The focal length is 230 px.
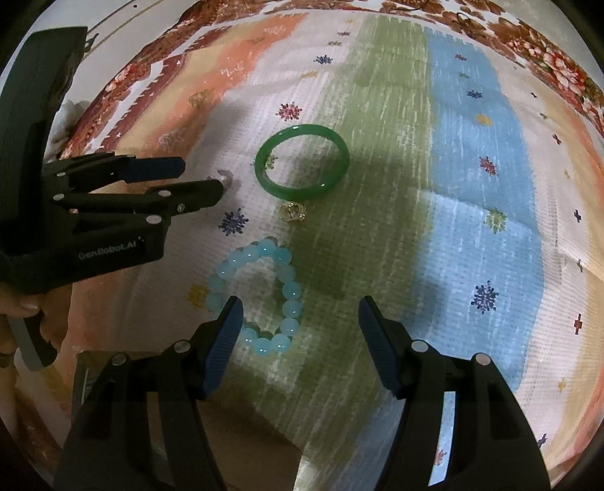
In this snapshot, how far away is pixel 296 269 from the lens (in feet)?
0.483

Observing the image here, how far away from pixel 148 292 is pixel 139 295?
0.012 metres

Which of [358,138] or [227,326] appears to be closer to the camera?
[227,326]

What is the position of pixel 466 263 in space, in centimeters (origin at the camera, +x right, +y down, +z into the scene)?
(11.2, 1.3, 12.9)

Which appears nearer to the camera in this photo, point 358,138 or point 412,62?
point 358,138

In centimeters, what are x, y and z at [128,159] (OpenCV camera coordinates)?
(-12.7, -6.2, 12.7)

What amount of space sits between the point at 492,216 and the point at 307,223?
14.6 centimetres

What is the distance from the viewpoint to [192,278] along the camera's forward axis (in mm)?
155

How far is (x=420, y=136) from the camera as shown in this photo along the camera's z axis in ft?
0.542

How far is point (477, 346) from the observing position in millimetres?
110

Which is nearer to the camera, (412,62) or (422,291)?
(422,291)

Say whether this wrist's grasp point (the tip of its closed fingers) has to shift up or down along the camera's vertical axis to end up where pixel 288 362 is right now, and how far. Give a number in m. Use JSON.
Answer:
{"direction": "down", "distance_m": 0.036}

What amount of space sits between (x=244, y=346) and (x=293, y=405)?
0.050 m

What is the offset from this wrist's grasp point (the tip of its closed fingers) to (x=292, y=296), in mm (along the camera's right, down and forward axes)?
(-7, -4, 12)

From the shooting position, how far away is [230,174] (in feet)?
0.585

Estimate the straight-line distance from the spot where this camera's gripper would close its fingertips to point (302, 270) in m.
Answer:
0.027

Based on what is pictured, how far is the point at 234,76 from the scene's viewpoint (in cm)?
23.4

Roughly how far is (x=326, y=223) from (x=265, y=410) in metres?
0.133

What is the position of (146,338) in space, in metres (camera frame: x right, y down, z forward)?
(-0.125, 0.075, 0.144)

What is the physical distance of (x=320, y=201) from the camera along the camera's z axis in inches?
6.29

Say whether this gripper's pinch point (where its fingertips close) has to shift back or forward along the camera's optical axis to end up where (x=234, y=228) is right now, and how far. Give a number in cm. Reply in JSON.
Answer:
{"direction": "forward", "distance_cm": 3.4}

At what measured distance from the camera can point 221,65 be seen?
0.254 m

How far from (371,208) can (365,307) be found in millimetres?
74

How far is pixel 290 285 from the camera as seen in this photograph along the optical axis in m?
0.143

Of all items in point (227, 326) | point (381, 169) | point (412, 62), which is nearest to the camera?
point (227, 326)

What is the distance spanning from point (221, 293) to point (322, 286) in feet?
0.226

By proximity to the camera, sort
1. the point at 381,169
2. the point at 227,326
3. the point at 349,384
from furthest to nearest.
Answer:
the point at 381,169 > the point at 349,384 > the point at 227,326
